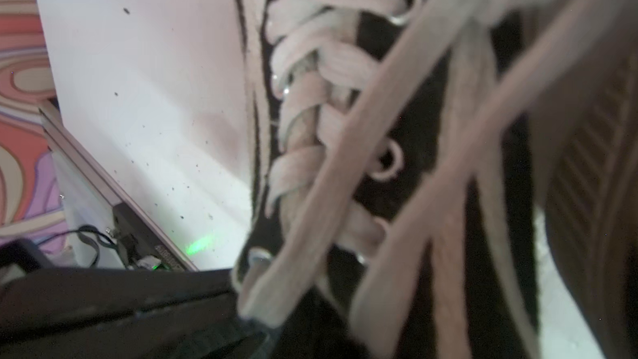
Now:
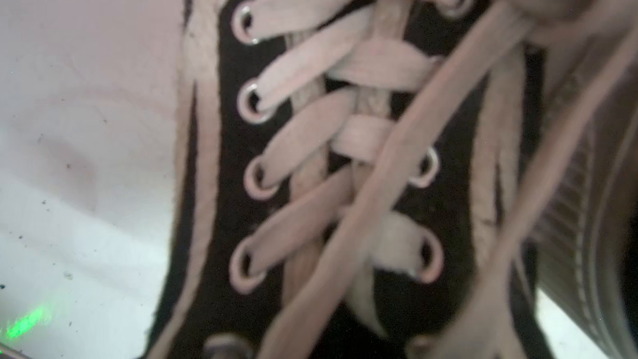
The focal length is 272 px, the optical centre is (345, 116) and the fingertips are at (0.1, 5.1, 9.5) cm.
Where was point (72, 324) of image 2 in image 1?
[215, 250]
